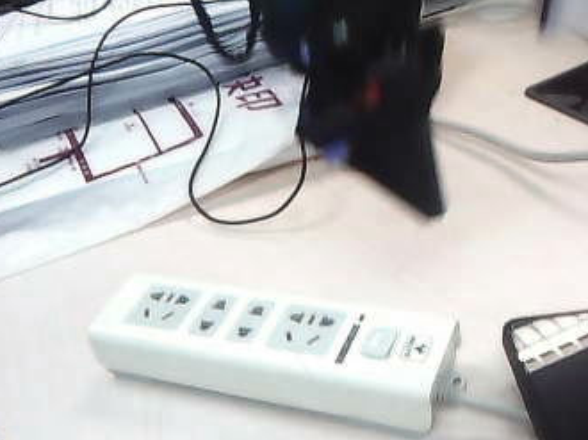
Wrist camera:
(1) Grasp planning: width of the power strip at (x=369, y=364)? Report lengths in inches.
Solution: 2.3 inches
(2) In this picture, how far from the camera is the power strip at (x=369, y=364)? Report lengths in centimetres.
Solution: 39.0 centimetres
